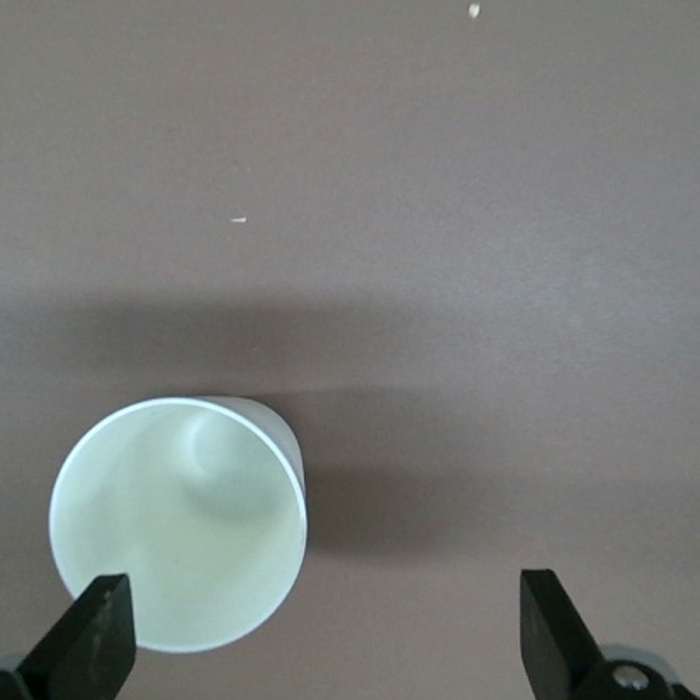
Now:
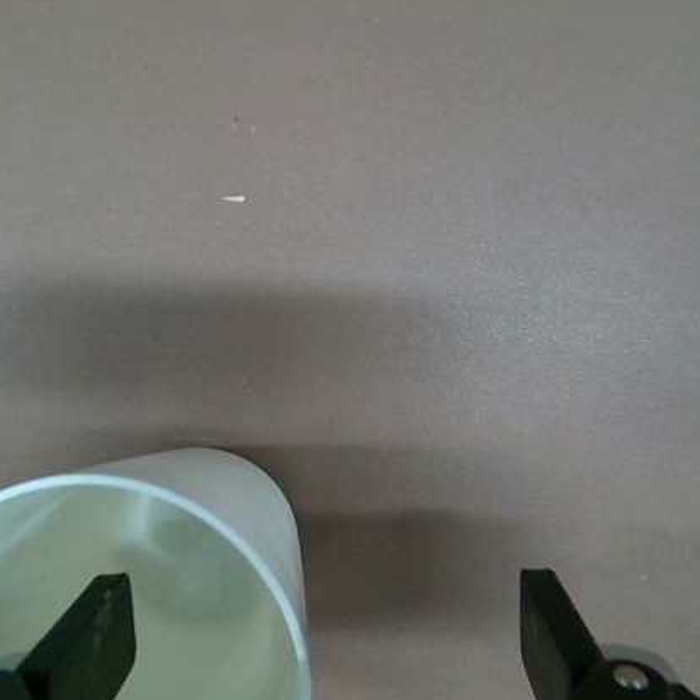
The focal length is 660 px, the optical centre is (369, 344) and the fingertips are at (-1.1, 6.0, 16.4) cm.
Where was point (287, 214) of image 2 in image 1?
[279, 230]
